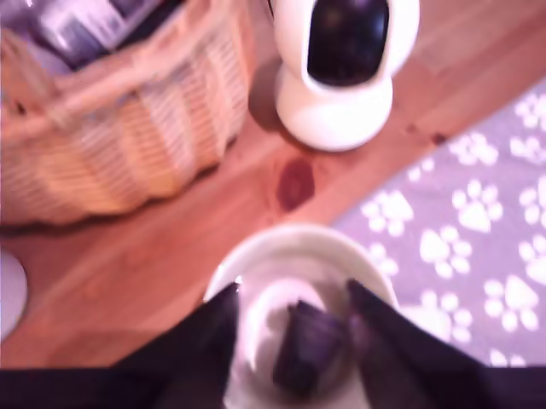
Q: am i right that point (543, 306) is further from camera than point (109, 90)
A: Yes.
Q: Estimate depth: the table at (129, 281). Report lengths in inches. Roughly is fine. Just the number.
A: 10
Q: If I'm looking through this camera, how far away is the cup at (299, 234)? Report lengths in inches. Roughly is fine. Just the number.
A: 7
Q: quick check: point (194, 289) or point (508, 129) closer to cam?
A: point (194, 289)
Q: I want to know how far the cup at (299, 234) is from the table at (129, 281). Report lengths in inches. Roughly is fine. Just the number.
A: 5
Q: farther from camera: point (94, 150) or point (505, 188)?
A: point (505, 188)
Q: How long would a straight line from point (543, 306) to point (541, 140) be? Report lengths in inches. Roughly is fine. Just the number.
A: 5
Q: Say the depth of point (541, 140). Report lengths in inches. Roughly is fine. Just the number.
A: 11
